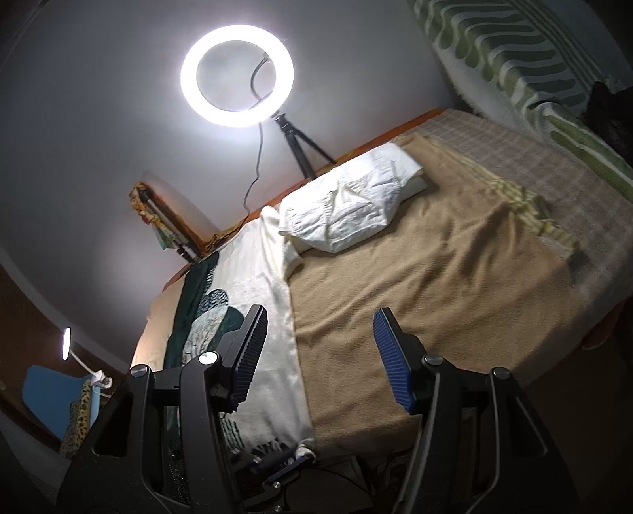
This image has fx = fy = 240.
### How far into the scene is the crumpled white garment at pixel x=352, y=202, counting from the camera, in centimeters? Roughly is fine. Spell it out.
thirty-nine centimetres

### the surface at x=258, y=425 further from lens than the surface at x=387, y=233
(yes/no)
no

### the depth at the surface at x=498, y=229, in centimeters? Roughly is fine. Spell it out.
twenty-three centimetres

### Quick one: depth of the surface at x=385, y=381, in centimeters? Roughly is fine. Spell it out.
twenty-one centimetres

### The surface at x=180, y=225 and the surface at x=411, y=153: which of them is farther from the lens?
the surface at x=180, y=225

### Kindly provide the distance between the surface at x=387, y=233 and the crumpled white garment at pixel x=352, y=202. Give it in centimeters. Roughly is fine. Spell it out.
eight centimetres

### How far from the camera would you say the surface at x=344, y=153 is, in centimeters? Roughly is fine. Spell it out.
sixty-six centimetres

